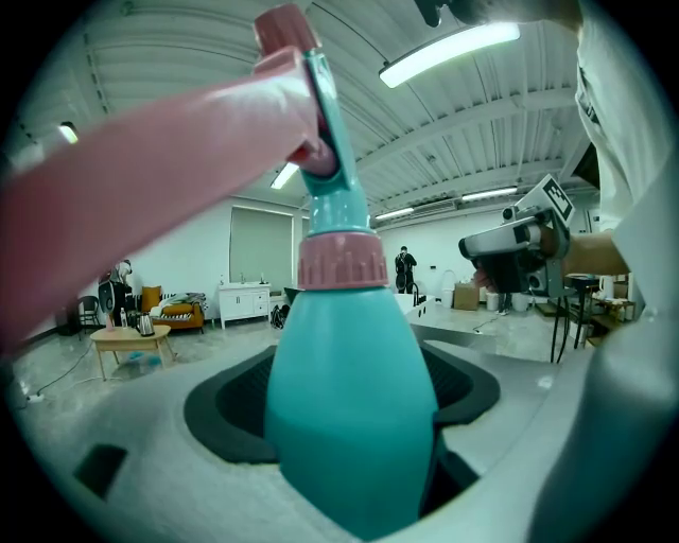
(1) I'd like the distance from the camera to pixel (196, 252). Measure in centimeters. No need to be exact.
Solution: 264 centimeters
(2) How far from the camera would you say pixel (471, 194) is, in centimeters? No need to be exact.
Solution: 274 centimeters
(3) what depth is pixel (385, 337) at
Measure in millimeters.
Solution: 86 millimeters
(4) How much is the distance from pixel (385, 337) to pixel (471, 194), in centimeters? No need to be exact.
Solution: 418 centimeters
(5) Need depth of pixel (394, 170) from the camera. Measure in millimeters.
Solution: 2700 millimeters
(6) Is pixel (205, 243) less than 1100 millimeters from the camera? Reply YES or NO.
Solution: NO
